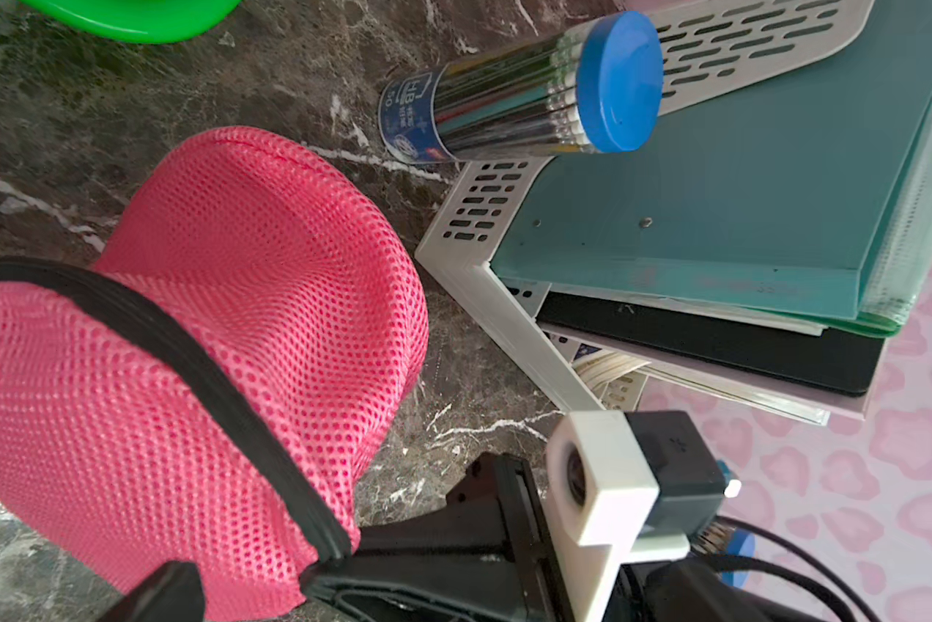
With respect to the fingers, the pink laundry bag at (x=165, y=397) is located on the left.
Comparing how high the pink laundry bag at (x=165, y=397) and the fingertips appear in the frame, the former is higher.
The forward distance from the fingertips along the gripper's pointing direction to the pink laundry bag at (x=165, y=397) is 4.9 centimeters.
